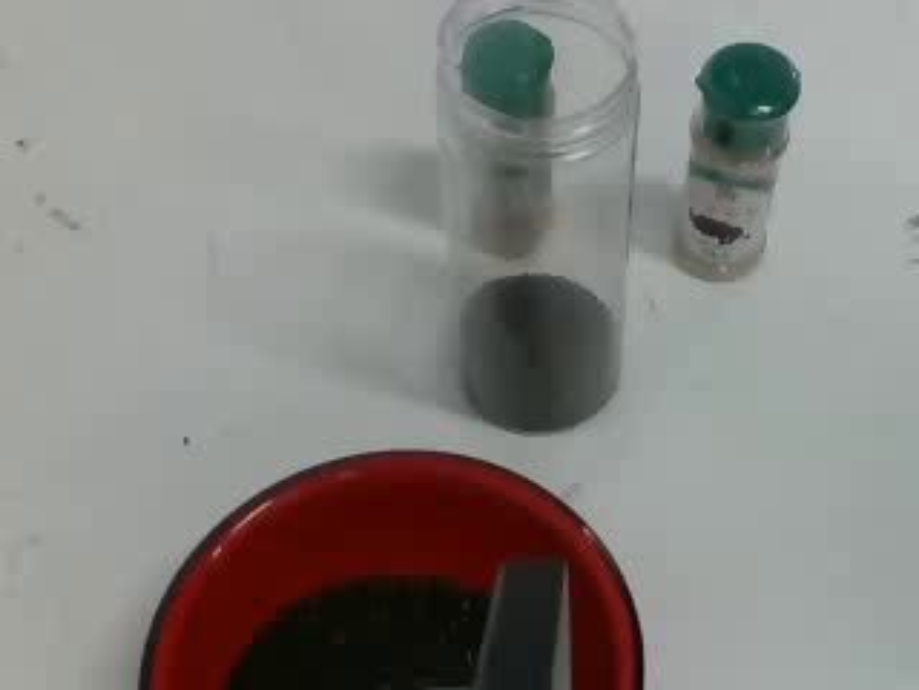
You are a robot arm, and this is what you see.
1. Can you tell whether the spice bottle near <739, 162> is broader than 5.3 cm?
No.
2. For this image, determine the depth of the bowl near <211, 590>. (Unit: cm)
About 56.9 cm from the camera.
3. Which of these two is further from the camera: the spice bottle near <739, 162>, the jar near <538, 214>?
It would be the spice bottle.
